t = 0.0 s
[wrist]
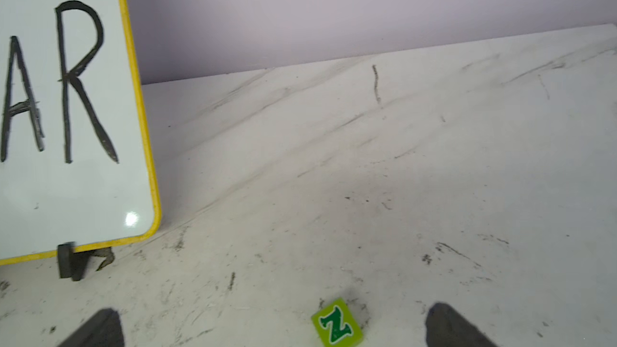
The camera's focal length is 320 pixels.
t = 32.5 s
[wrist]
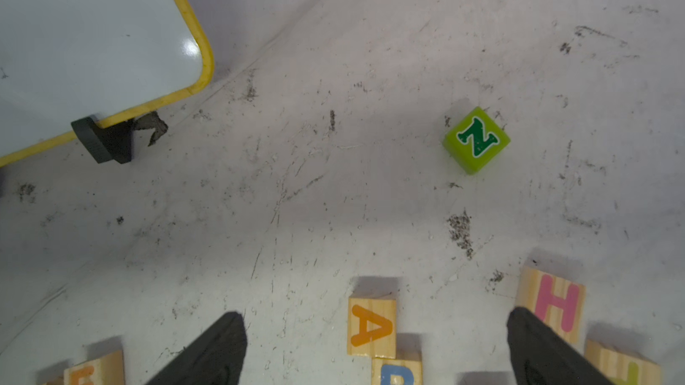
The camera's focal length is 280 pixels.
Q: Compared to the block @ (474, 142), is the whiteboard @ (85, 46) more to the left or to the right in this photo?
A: left
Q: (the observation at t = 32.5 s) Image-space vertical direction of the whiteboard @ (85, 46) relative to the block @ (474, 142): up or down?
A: up
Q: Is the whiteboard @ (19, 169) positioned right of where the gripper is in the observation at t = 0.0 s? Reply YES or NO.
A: NO
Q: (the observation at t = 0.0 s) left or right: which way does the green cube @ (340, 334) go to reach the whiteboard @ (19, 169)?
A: left
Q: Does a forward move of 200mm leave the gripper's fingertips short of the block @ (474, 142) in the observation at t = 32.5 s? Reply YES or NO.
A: NO
